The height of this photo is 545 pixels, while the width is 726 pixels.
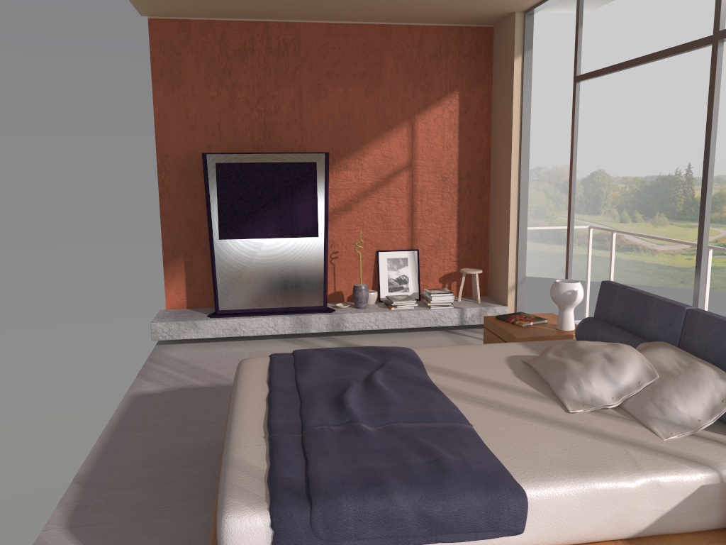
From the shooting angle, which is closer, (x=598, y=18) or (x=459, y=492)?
(x=459, y=492)

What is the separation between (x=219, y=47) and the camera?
20.4 feet

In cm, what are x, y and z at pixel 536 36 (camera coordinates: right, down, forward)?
(612, -832, 2220)

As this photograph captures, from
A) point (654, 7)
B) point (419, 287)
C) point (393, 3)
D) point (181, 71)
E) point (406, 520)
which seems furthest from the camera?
point (654, 7)

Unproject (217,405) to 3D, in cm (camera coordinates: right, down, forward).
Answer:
(-106, 97, 457)

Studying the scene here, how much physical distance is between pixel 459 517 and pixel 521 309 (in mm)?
4559

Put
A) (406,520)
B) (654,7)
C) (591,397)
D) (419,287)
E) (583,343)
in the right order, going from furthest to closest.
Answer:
(654,7) → (419,287) → (583,343) → (591,397) → (406,520)

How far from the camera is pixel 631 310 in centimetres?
370

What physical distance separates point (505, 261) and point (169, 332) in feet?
11.3

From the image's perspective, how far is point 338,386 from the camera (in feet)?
10.4

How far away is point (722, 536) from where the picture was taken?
2361 millimetres

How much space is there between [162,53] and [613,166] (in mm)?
18710

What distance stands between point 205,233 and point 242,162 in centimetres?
91

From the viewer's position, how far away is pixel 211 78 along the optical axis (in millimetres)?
6239

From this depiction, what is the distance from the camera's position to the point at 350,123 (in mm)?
6521

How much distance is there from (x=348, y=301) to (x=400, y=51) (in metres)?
2.67

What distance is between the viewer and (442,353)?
151 inches

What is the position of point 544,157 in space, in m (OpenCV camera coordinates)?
(6.53, -4.13, 22.67)

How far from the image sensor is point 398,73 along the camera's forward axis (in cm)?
652

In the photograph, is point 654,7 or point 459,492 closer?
point 459,492

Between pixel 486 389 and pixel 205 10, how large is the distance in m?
4.56

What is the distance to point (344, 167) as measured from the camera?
6581 millimetres
